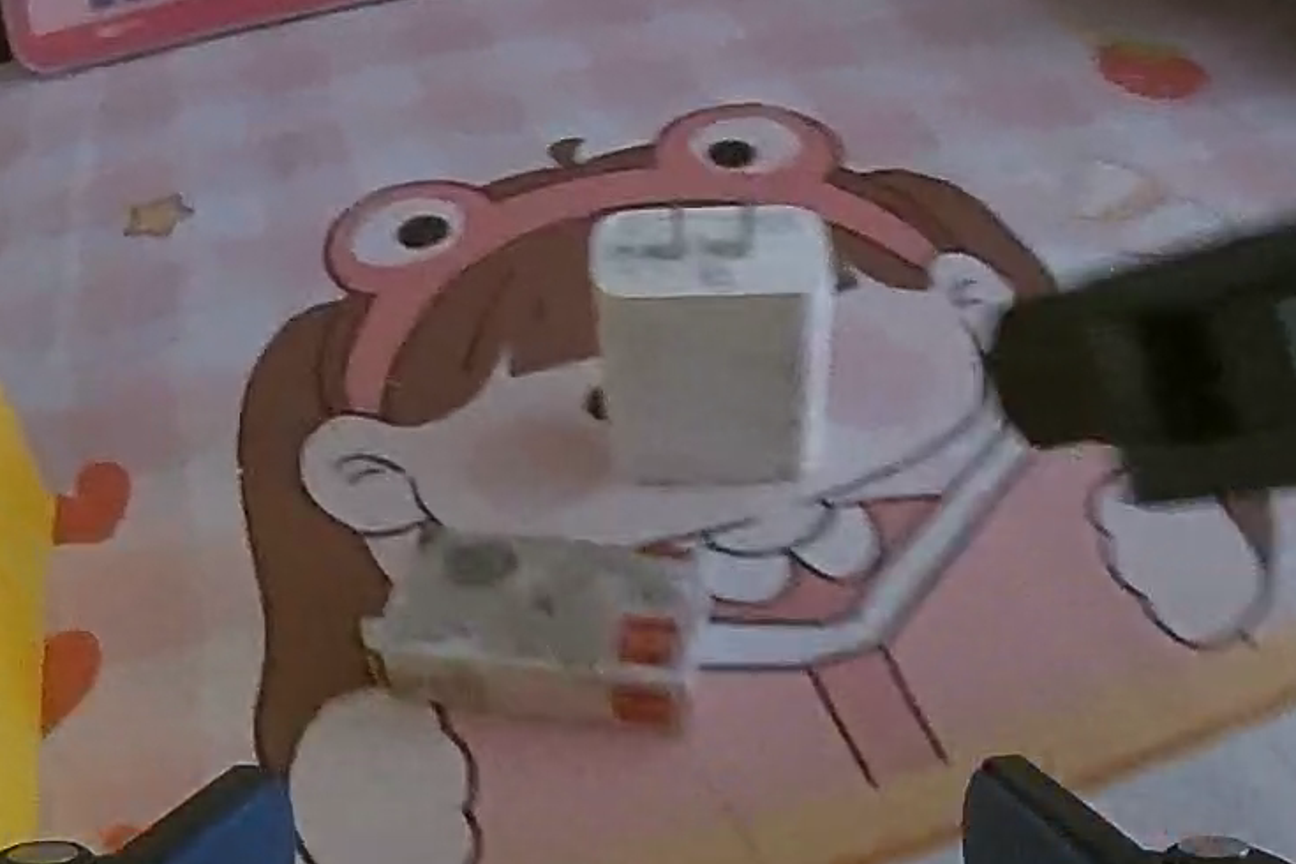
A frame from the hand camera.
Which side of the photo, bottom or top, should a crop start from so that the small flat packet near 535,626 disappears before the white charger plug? bottom
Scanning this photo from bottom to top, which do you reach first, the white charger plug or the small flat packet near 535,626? the small flat packet
